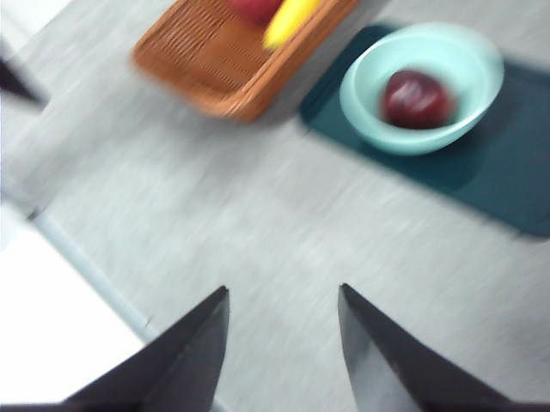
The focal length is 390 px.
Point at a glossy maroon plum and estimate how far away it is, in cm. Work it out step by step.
Location: (415, 102)
Edges: (384, 91), (450, 113)
Size in pixels = √((450 − 384)² + (113 − 91)²) = 70 px
Actual size ≈ 5.8 cm
Depth = focal length × actual size ÷ size in pixels = 390 × 5.8 ÷ 70 = 32.3 cm
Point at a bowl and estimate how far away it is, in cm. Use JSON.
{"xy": [451, 53], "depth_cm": 35.1}
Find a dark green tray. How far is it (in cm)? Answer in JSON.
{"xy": [495, 169], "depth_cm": 33.3}
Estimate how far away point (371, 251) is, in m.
0.336
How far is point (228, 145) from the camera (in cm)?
43.7
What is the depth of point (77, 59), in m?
0.600
